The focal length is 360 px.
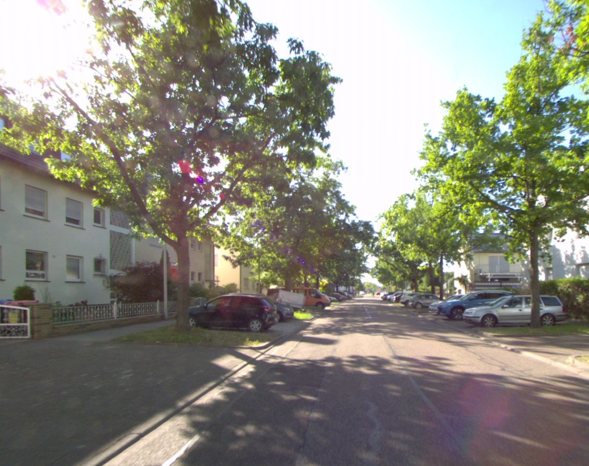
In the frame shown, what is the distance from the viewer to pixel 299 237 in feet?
91.1

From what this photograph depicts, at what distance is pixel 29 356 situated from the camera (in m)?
9.17

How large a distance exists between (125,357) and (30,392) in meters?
2.90

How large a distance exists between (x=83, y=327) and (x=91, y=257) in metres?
9.05

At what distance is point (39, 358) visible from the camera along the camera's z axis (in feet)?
29.2

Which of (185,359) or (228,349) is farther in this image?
(228,349)

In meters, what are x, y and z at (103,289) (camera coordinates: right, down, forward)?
(-10.34, 3.30, 21.38)

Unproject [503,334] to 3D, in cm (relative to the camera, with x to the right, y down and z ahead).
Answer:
(794, 376, 1216)

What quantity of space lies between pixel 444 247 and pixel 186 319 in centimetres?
1894

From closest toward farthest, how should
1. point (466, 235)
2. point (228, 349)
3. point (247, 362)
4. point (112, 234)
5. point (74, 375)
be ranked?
1. point (74, 375)
2. point (247, 362)
3. point (228, 349)
4. point (112, 234)
5. point (466, 235)

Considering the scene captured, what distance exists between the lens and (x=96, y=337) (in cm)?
1219

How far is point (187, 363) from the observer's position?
8.48m

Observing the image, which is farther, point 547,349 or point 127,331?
point 127,331

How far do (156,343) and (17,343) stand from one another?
379 centimetres

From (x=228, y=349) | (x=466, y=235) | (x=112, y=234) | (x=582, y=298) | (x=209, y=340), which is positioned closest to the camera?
(x=228, y=349)

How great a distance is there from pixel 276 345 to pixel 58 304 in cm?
1081

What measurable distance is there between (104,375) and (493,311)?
46.4ft

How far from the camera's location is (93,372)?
7649mm

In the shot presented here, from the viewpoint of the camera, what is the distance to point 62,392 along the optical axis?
20.2ft

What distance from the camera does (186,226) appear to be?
12527 mm

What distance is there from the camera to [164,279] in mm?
19451

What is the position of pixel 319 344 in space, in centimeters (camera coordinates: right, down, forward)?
(88, 362, 1124)

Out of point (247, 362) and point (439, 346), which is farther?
point (439, 346)
